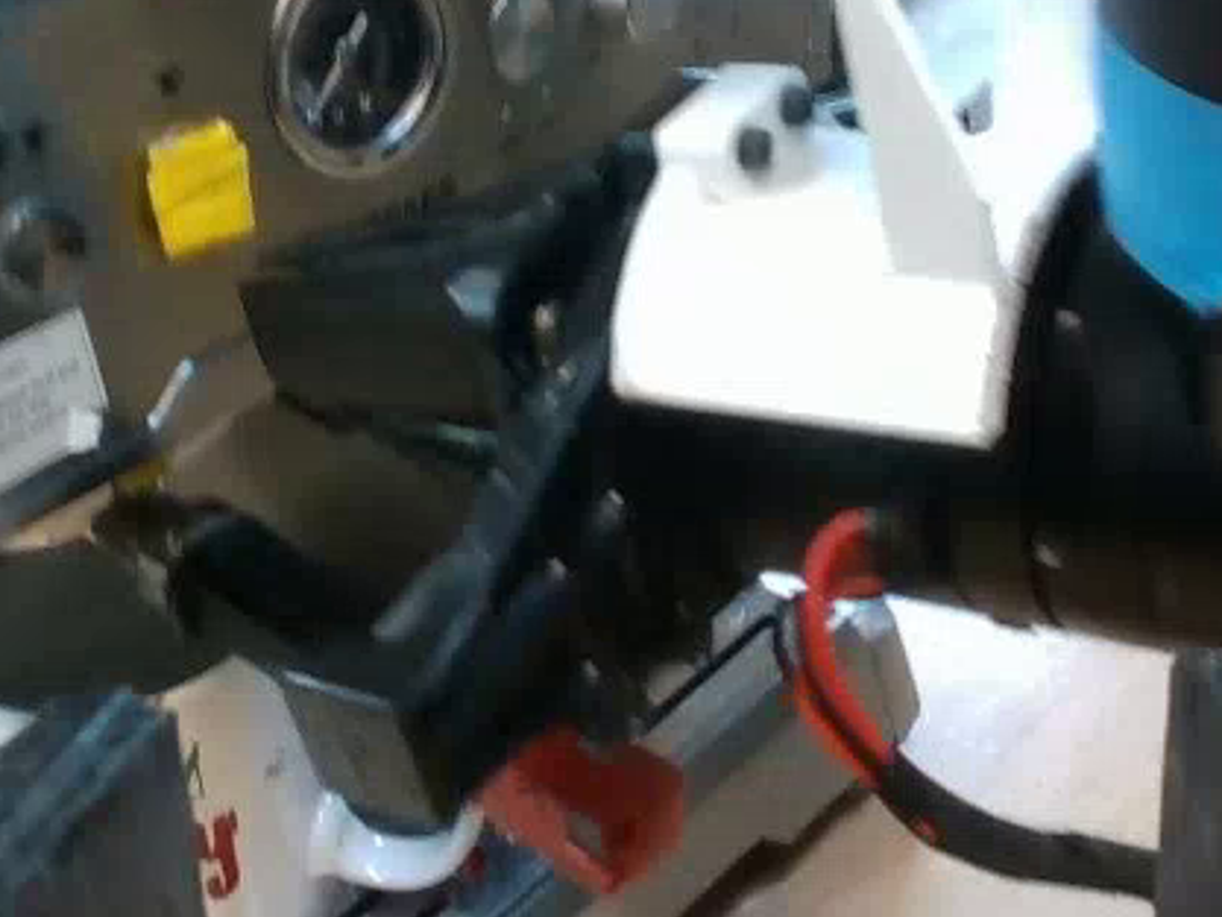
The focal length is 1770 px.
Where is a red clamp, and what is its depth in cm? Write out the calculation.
Pixel: (605, 812)
Edges: (548, 861), (628, 748)
Apparent size = √((628 − 548)² + (861 − 748)²) = 138 px
Actual size ≈ 2.3 cm
Depth = focal length × actual size ÷ apparent size = 1770 × 2.3 ÷ 138 = 29.5 cm
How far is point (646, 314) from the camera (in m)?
0.224
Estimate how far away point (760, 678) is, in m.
0.518
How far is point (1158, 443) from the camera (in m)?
0.203
